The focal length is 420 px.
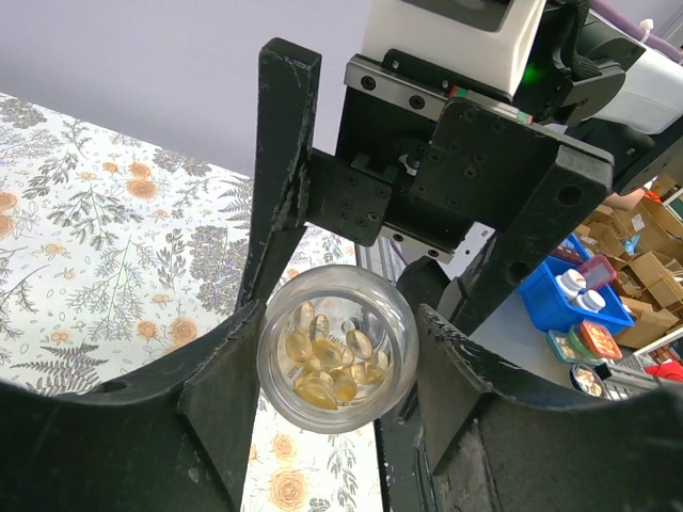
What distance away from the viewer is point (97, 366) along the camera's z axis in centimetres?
41.2

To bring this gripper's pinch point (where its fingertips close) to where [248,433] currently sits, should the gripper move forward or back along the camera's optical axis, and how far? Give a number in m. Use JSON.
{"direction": "back", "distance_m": 0.029}

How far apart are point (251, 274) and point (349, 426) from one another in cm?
7.5

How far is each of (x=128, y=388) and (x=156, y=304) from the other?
1.485 ft

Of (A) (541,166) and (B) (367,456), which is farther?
(B) (367,456)

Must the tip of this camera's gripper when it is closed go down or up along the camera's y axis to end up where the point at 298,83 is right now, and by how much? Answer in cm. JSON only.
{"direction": "up", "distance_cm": 8.1}

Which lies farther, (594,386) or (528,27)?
(594,386)

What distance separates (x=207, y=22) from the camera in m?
0.593

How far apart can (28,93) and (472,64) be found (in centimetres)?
75.5

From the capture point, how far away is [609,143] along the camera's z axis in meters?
0.423

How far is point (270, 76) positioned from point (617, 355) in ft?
2.717

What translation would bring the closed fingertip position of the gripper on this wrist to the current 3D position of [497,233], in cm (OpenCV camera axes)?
(6.1, -3.0, 1.0)

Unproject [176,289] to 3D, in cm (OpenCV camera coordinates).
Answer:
(-20.5, 3.7, 51.1)

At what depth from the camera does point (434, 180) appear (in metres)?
0.169

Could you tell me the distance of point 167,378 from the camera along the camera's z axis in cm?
8.0

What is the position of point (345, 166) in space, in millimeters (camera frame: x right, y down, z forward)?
(1, -42, 189)

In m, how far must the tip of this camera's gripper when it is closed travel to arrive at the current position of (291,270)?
0.477

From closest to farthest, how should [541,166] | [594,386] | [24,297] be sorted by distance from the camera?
1. [541,166]
2. [24,297]
3. [594,386]

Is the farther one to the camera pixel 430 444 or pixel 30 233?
pixel 30 233

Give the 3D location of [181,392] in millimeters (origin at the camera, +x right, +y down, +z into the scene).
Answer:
(-28, 23, 73)

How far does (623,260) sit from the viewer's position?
3.237 metres

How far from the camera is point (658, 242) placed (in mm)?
3232

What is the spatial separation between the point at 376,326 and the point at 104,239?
491 millimetres

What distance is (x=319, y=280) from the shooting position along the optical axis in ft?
0.447

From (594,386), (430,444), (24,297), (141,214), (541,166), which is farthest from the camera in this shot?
(594,386)

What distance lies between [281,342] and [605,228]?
3897 mm

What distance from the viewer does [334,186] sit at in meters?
0.199
